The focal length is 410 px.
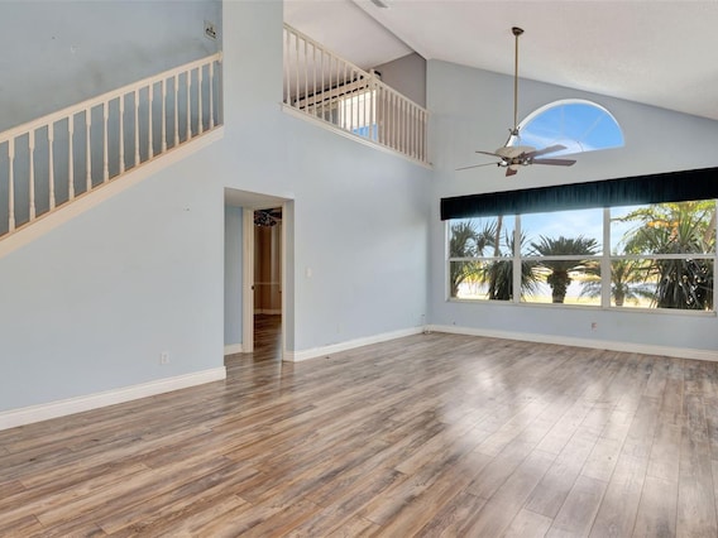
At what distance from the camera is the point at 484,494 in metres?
2.17

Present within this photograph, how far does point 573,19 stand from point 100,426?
5.40m

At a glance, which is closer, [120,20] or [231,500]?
[231,500]

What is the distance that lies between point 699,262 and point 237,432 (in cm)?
619

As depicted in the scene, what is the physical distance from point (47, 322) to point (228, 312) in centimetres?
258

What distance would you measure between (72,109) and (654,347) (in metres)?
7.34

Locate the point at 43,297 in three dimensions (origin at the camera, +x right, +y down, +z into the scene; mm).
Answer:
(-2448, 221, 3295)

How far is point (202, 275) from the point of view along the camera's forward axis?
4358mm

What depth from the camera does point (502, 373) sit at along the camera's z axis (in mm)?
4705

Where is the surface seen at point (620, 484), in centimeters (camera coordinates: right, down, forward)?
(147, 121, 226)

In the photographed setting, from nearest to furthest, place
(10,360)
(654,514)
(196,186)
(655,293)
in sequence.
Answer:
1. (654,514)
2. (10,360)
3. (196,186)
4. (655,293)

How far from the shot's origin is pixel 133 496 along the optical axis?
220cm

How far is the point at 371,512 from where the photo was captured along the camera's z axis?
2.04 meters

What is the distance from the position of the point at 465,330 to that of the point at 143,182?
5.67 metres

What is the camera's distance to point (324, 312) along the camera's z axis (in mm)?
5784

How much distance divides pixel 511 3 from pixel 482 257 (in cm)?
423

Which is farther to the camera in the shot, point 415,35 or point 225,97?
point 415,35

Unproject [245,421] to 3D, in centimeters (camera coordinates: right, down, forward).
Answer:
(-89, 120, 328)

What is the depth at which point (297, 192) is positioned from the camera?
5.37 meters

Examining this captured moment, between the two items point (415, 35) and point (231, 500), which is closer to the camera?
point (231, 500)

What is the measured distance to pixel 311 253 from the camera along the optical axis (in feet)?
18.4

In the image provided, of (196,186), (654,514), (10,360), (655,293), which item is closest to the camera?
(654,514)

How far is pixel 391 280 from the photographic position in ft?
22.9
